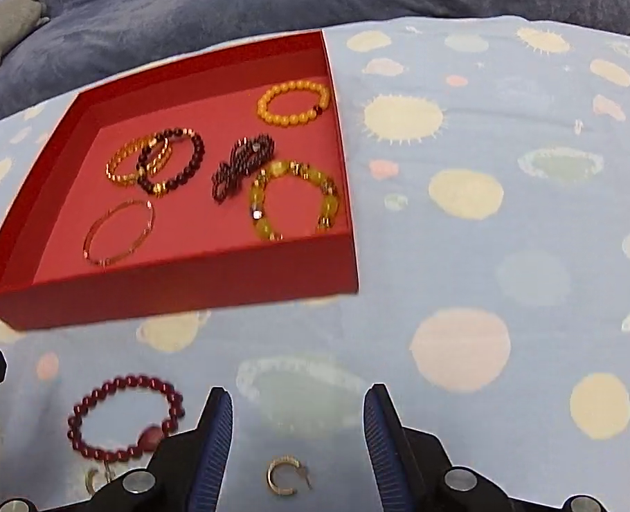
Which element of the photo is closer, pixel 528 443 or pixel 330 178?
pixel 528 443

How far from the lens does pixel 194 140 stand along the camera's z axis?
0.329 m

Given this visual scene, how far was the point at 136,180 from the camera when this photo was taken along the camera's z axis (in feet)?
1.033

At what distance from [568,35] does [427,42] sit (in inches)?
7.30

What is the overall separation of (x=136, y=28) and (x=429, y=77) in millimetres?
758

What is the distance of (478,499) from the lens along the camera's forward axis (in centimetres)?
6.8

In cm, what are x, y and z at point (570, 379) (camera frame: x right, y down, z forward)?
(12.5, 5.7, 17.6)

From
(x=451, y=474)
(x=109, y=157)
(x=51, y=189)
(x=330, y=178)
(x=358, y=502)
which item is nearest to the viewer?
(x=451, y=474)

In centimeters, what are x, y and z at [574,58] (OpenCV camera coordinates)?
(27.2, -21.3, 35.5)

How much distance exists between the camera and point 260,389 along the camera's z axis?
20.1 cm

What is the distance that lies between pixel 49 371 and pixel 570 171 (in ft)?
1.215

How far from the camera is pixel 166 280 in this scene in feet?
0.680

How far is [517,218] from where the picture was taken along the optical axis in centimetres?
24.0

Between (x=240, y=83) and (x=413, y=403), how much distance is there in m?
0.315

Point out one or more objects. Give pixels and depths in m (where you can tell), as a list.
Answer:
- gold hoop earring (286, 477)
- red open box (183, 293): 0.217 m
- dark red bead bracelet (125, 415)
- light blue spotted cloth (571, 244): 0.222 m

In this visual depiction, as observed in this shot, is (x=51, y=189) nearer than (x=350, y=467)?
No

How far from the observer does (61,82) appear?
0.835 meters

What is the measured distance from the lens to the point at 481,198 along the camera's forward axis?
0.831 ft
